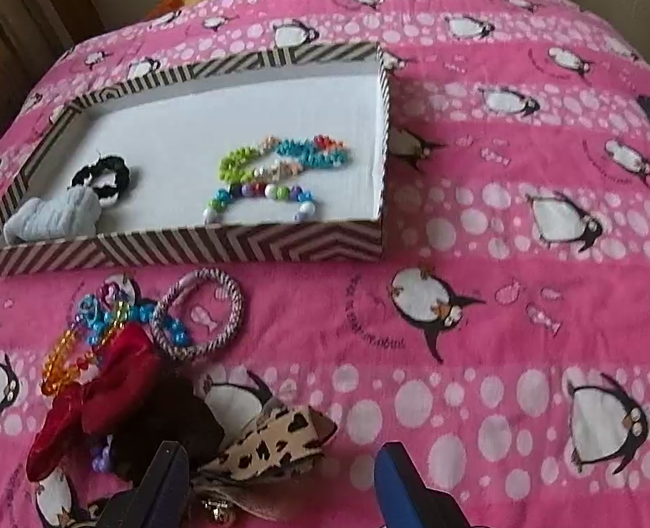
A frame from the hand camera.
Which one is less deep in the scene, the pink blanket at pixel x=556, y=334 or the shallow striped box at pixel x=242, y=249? the pink blanket
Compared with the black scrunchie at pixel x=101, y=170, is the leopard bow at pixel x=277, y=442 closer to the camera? yes
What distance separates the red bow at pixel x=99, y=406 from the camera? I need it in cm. around 16.5 cm
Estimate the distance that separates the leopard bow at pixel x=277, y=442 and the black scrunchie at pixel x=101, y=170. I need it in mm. around 308 mm
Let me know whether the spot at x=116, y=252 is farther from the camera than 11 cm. yes
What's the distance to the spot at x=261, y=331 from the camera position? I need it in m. around 0.238 m
